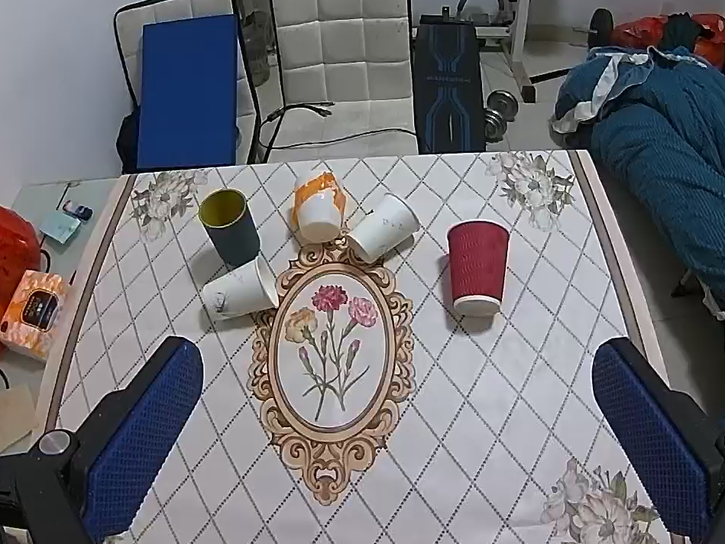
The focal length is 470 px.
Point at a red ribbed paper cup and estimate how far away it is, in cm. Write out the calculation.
Location: (477, 268)
Endpoints: (478, 220), (478, 318)
Size in the image = 318 - 220 = 98 px
Real size ≈ 13.0 cm
Depth = focal length × real size / size in the image = 470 × 13.0 / 98 = 62.3 cm
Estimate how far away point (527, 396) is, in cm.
54.0
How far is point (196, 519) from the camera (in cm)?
43.3
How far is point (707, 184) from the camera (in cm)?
121.8
